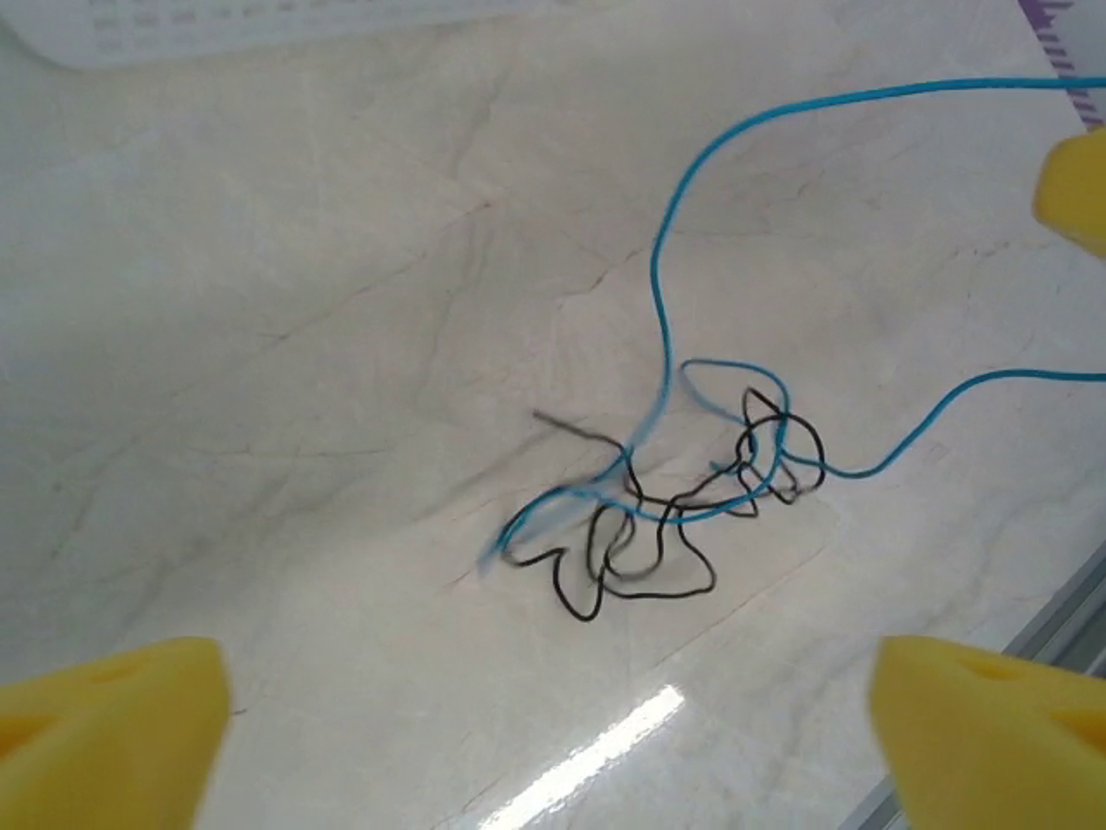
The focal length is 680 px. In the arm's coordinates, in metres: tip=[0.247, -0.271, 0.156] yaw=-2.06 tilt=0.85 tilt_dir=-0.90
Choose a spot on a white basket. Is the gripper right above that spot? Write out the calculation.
White basket: pixel (75, 33)
Going straight down, the gripper lands at: (368, 654)
Gap right in the image ≈ -0.102 m
Gap up in the image ≈ 0.172 m
Image right, in the arm's axes = (cos(yaw), sin(yaw)) = (cos(-2.06), sin(-2.06)) = (-0.470, -0.883)
Image up, in the arm's axes = (-sin(yaw), cos(yaw)) = (0.883, -0.470)
Move = gap right × image right + gap up × image up = -0.102 × (-0.470, -0.883) + 0.172 × (0.883, -0.470) = (0.200, 0.009) m
Target = tip + move = (0.247, -0.271) + (0.200, 0.009) = (0.447, -0.262) m
Length of the move = √(0.200² + 0.009²) = 0.200 m
Lined up (within 0.02 m)? 0.200 ≥ 0.02, so no
